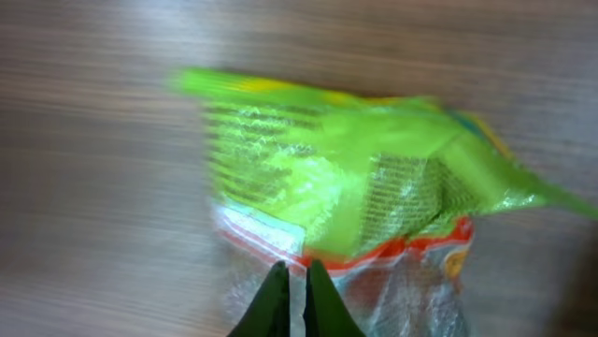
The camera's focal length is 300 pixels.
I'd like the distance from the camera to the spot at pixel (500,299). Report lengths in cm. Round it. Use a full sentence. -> The distance from the camera to the spot at pixel (500,299) is 16 centimetres.
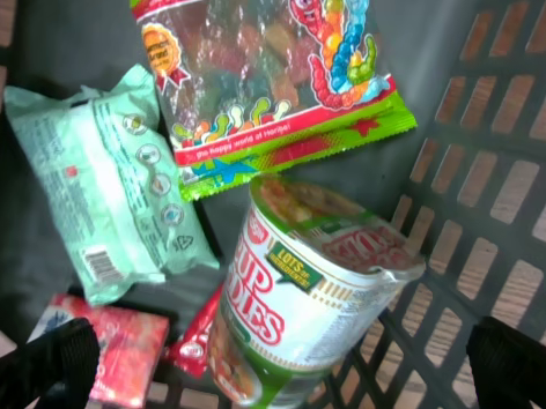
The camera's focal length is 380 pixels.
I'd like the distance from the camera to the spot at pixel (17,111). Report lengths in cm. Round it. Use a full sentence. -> The distance from the camera to the spot at pixel (17,111) is 20 centimetres.
